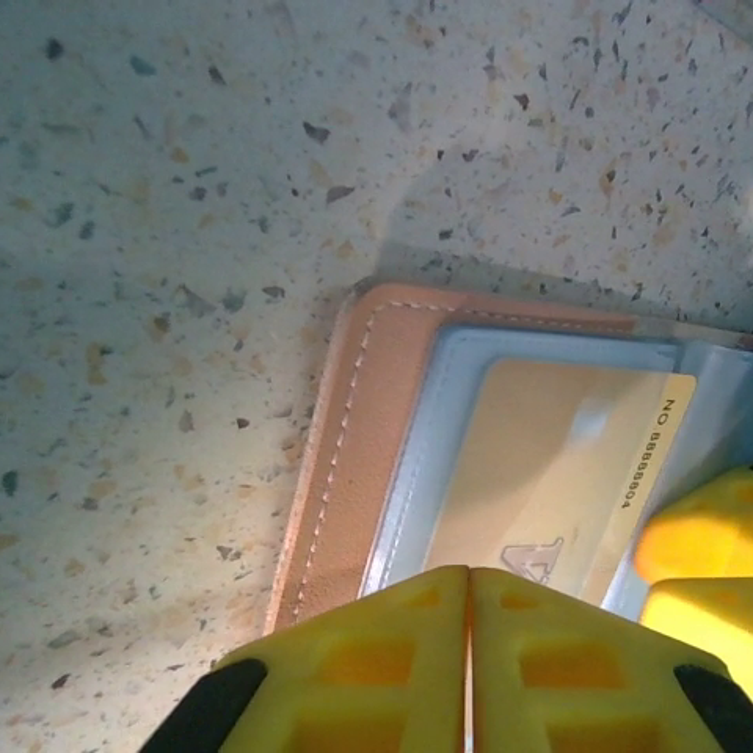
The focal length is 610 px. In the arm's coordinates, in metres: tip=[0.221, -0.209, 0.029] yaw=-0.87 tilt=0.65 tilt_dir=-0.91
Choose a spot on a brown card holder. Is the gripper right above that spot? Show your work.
Brown card holder: pixel (389, 322)
Going straight down, the gripper lands at: (430, 557)
Gap right in the image ≈ -0.004 m
Gap up in the image ≈ 0.042 m
Image right, in the arm's axes = (cos(yaw), sin(yaw)) = (cos(-0.87), sin(-0.87)) = (0.645, -0.764)
Image up, in the arm's axes = (-sin(yaw), cos(yaw)) = (0.764, 0.645)
Move = gap right × image right + gap up × image up = -0.004 × (0.645, -0.764) + 0.042 × (0.764, 0.645) = (0.030, 0.030) m
New position = tip + move = (0.221, -0.209) + (0.030, 0.030) = (0.251, -0.179) m
Distance to move = √(0.030² + 0.030²) = 0.042 m
Lined up (within 0.02 m)? 0.042 ≥ 0.02, so no
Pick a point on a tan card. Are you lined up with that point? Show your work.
Tan card: pixel (567, 440)
Going straight down, the gripper lands at: (430, 557)
Gap right in the image ≈ 0.028 m
Gap up in the image ≈ 0.013 m
Image right, in the arm's axes = (cos(yaw), sin(yaw)) = (cos(-0.87), sin(-0.87)) = (0.645, -0.764)
Image up, in the arm's axes = (-sin(yaw), cos(yaw)) = (0.764, 0.645)
Move = gap right × image right + gap up × image up = 0.028 × (0.645, -0.764) + 0.013 × (0.764, 0.645) = (0.028, -0.013) m
New position = tip + move = (0.221, -0.209) + (0.028, -0.013) = (0.249, -0.222) m
Distance to move = √(0.028² + (-0.013)²) = 0.031 m
Lined up (within 0.02 m)? 0.031 ≥ 0.02, so no
